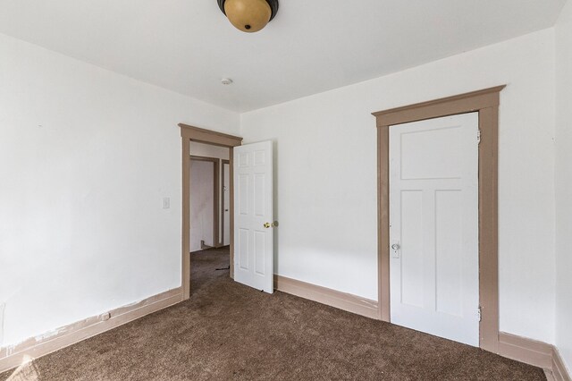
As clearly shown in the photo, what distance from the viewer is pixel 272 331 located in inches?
92.0

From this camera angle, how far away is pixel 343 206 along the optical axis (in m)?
2.79

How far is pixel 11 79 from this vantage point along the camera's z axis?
6.23 ft

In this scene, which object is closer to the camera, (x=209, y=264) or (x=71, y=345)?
(x=71, y=345)

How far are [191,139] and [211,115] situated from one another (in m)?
0.46

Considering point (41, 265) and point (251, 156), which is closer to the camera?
point (41, 265)

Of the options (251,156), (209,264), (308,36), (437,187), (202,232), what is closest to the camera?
(308,36)

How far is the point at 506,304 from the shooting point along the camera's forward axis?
6.42ft

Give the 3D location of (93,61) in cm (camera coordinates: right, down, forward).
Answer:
(-177, -118, 225)

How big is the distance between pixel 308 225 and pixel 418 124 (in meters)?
1.63

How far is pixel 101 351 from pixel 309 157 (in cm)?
273

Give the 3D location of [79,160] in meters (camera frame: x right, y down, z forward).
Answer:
(-1.88, -0.27, 2.23)

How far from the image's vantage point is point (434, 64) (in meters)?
2.26

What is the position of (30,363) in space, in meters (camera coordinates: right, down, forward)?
(-1.98, 1.34, 1.90)

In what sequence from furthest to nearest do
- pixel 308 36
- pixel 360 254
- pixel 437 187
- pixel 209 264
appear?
pixel 209 264
pixel 360 254
pixel 437 187
pixel 308 36

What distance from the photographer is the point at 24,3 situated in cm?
155

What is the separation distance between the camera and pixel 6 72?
6.17ft

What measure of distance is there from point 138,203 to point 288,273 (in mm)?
1972

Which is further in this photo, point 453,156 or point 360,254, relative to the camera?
point 360,254

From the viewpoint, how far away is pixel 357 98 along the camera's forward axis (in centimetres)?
270

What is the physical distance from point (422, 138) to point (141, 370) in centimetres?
303

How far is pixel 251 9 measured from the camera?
1.40m

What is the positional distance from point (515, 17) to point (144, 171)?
342 cm
